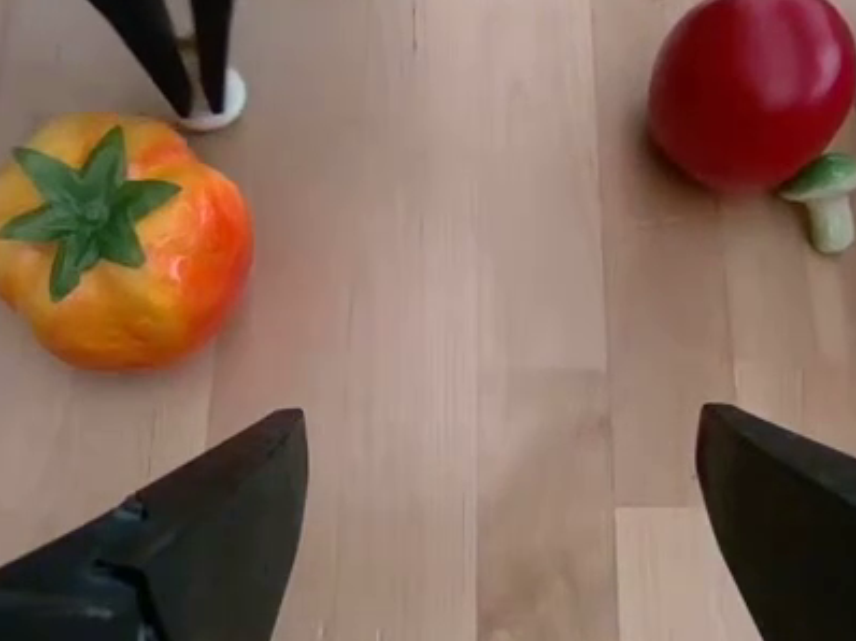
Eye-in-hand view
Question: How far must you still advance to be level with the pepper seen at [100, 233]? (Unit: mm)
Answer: For the fingertips to be even with the pepper seen at [100, 233], the arm must advance 94 mm.

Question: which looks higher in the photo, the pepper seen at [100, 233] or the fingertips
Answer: In the photo, the pepper seen at [100, 233] appears higher than the fingertips.

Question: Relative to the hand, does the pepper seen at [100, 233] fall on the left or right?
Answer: The pepper seen at [100, 233] is positioned to the gripper's left.

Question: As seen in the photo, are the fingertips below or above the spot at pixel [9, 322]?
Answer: In the photo, the fingertips are below the spot at pixel [9, 322].

